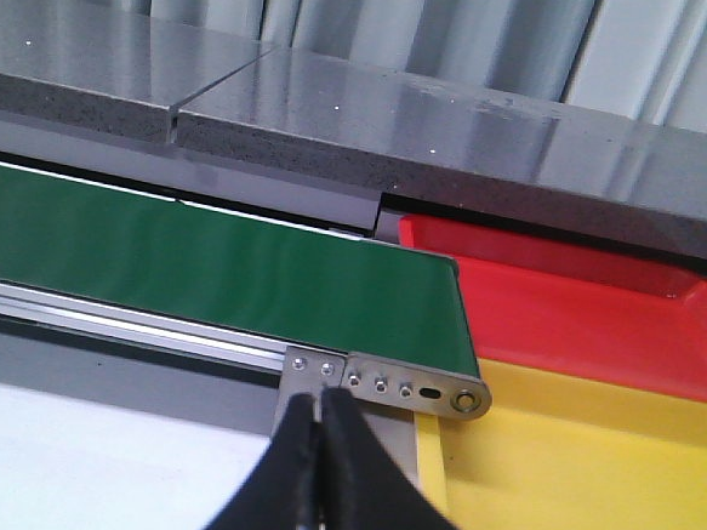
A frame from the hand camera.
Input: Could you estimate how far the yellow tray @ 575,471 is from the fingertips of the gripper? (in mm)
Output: 314 mm
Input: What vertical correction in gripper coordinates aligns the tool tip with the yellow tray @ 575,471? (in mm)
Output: 174 mm down
